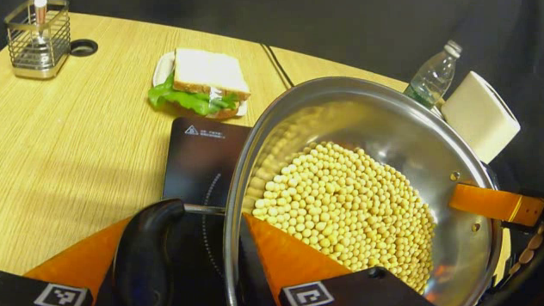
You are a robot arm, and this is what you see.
When pixel (355, 126) and pixel (261, 286) are compared by distance to the camera, the closer is pixel (261, 286).
Between pixel (415, 127) and pixel (346, 277), the greater distance from the camera belongs to pixel (415, 127).
Pixel (140, 299) has a depth from the camera of 3.3 in.
Judging by eye, pixel (97, 247) is 4.0 in from the camera.
Pixel (52, 266) sits 3.0 in from the camera.
